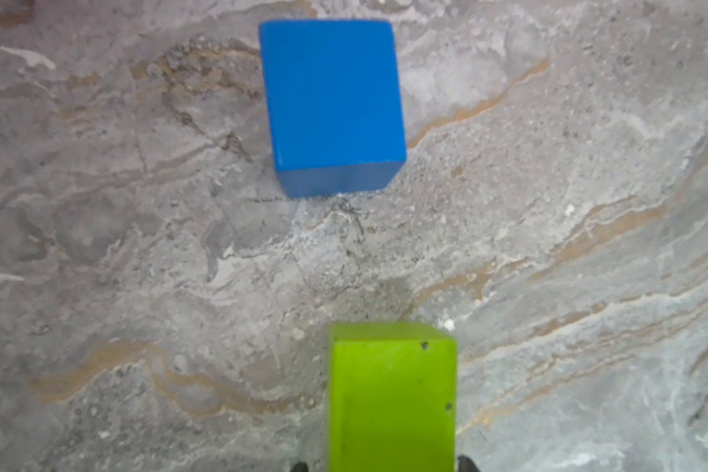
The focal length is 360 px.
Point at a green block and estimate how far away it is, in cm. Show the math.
Location: (393, 362)
Edges: (329, 453), (454, 454)
Apparent size = √((454 - 329)² + (454 - 453)²) = 125 px
Actual size ≈ 3.0 cm
Distance from the camera = focal length · actual size / apparent size = 360 · 3.0 / 125 = 8.6 cm
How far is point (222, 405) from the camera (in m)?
0.10
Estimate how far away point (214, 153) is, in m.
0.10
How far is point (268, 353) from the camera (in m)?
0.11
